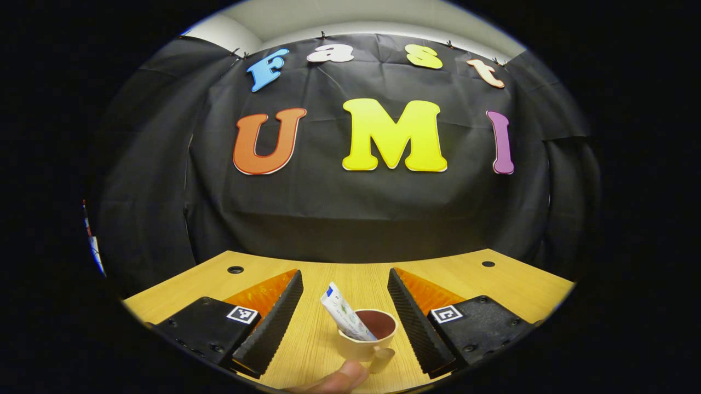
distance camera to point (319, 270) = 490 mm
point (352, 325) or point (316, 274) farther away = point (316, 274)
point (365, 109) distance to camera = 532 mm
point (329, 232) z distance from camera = 548 mm
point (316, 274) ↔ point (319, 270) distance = 28 mm
